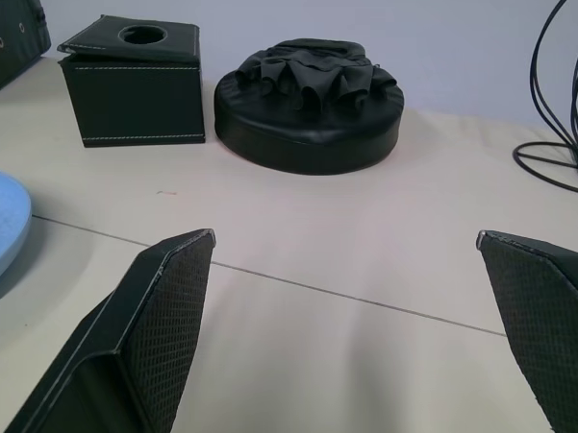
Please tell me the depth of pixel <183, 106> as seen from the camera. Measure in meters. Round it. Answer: Approximately 0.36 m
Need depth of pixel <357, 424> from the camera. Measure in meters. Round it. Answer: Approximately 0.16 m
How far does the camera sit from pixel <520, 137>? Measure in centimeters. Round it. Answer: Approximately 44 cm
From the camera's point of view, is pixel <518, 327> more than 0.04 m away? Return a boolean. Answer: True
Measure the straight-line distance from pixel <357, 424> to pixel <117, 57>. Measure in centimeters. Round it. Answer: Approximately 33 cm
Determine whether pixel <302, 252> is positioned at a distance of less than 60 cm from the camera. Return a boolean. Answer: True
